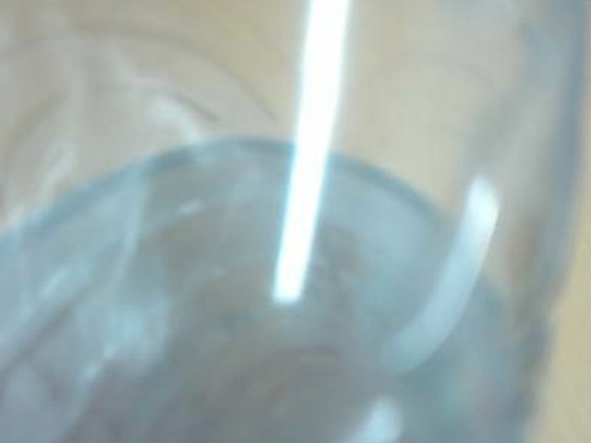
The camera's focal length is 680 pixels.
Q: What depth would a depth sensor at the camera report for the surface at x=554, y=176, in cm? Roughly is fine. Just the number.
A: 39
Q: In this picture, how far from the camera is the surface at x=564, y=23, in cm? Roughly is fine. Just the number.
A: 47
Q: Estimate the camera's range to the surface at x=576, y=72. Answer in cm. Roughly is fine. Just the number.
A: 46
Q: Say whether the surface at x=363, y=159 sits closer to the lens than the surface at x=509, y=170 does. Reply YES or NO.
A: YES
